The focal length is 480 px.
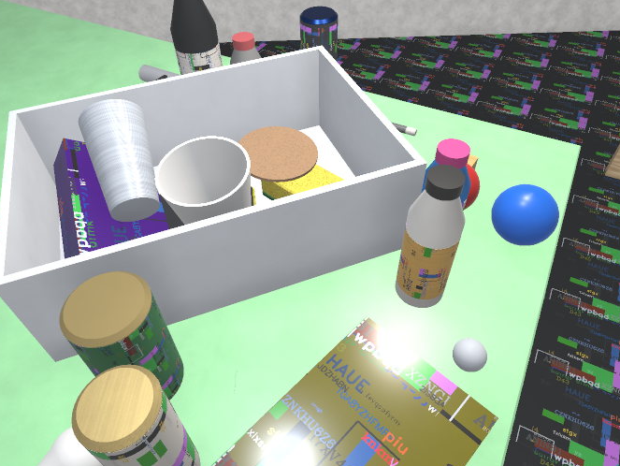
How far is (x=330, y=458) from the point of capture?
0.367 metres

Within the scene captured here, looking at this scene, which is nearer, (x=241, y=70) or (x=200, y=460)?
(x=200, y=460)

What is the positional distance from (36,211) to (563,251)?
1696 millimetres

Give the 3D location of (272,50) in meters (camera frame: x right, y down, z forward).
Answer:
(-0.221, -1.070, 2.766)

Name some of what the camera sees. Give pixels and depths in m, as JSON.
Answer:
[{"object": "can", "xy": [136, 433], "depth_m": 0.274}, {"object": "bottle", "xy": [191, 17], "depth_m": 0.590}, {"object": "ball", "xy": [525, 214], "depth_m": 0.490}]

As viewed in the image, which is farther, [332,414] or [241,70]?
[241,70]

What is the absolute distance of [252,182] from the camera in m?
0.612

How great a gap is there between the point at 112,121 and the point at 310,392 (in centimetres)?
31.8

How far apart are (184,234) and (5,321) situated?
9.39 inches

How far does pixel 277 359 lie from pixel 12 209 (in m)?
0.278

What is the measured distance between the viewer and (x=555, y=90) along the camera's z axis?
94.89 inches

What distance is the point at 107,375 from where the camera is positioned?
29.6 cm

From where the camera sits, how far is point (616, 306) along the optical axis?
1550mm

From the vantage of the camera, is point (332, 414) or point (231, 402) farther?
point (231, 402)

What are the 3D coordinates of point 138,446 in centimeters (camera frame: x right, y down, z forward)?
(-10.0, 12.4, 27.9)

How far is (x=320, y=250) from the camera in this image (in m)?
0.482

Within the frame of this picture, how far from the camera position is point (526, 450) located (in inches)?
49.72

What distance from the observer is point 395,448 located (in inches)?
14.60
